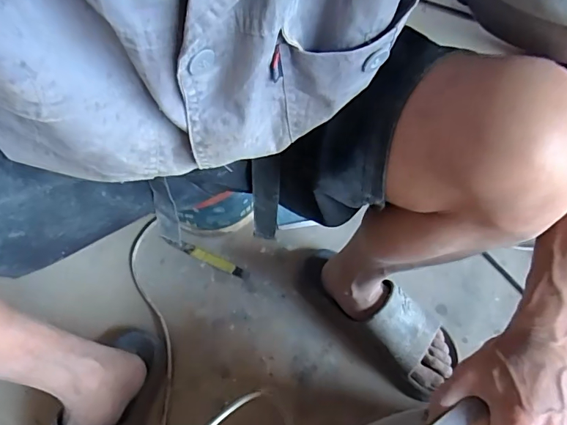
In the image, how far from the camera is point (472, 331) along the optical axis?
65.7 centimetres

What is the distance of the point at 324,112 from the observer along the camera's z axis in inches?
11.77

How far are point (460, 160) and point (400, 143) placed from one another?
5.1cm

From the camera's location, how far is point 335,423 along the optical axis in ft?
1.941

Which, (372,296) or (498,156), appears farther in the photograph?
(372,296)

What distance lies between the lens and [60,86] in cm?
22.3

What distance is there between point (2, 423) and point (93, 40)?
0.607 meters

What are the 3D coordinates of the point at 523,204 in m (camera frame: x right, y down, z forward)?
(0.150, -0.005, 0.268)

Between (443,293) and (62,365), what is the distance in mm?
557

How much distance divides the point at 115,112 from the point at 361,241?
0.319 m

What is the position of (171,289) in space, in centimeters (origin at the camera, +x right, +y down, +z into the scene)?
(-18.4, 12.7, 70.8)

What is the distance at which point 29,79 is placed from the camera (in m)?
0.212

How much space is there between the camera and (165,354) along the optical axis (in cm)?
63.3

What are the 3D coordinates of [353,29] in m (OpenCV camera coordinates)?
(0.039, -0.103, 0.242)

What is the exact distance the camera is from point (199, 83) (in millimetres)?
265

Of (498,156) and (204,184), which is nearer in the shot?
(498,156)

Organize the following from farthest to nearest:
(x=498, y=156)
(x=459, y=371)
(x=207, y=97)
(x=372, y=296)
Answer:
(x=372, y=296), (x=459, y=371), (x=207, y=97), (x=498, y=156)

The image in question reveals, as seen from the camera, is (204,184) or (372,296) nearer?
(204,184)

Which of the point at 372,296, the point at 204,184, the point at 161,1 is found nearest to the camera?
the point at 161,1

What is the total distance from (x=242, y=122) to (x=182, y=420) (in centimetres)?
47.4

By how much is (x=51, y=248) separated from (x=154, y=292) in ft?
0.830

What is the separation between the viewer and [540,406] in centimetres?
35.1

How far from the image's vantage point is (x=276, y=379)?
0.619 m
